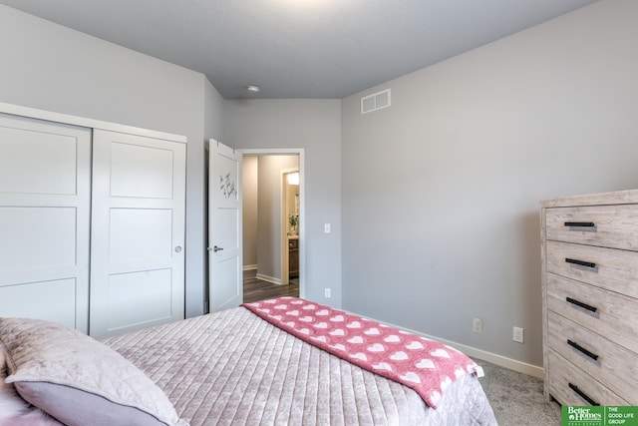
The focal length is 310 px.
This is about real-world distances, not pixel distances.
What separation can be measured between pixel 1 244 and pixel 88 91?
4.26ft

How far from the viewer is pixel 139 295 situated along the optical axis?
8.75 feet

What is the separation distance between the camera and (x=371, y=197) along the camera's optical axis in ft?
11.3

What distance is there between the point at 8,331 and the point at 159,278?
183 centimetres

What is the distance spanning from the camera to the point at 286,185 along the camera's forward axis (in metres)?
5.59

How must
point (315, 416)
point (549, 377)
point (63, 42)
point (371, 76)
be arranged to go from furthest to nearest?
point (371, 76)
point (63, 42)
point (549, 377)
point (315, 416)

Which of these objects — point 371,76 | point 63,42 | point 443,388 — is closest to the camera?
point 443,388

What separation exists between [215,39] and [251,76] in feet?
2.17

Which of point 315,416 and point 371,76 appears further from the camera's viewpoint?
point 371,76

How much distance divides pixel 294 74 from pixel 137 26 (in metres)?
1.38

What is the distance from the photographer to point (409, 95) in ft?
10.2

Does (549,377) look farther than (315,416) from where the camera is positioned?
Yes

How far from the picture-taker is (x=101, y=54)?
254 centimetres

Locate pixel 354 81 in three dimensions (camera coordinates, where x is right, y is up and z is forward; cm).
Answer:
(38, 141, 328)

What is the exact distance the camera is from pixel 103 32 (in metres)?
2.44

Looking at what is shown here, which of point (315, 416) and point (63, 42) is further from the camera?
point (63, 42)

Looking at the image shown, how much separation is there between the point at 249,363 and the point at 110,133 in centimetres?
230

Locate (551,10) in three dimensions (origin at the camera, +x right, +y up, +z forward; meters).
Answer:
(1.63, 1.42, 2.15)

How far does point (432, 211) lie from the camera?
2.93 m

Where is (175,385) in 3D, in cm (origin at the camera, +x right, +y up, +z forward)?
(-52, -63, 111)

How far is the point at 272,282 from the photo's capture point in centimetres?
571

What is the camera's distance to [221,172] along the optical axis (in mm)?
3248

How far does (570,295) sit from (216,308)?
9.33 feet
